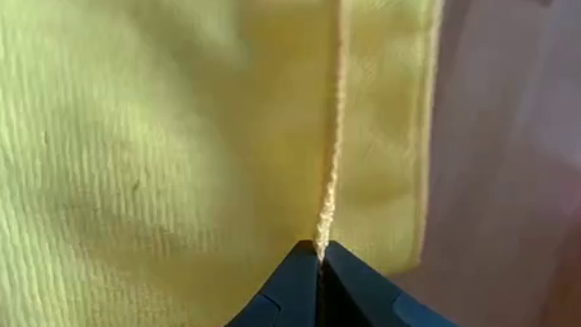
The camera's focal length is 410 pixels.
Prompt: Depth of point x=479, y=169 from the viewer, in cm?
Response: 16 cm

Prompt: Tell me the distance between point x=49, y=272 and point x=479, y=169. (in cm)
Response: 15 cm

Prompt: Camera distance of point x=49, y=272, in cm?
Response: 12 cm

Prompt: How far from point x=539, y=83 is point x=200, y=129, in cm?
Response: 12 cm

Prompt: Looking at this photo, what's the depth of point x=266, y=54, in cm?
Response: 13 cm

Prompt: What's the 3D distance point x=266, y=54 to point x=191, y=195, in cm?
Response: 5 cm

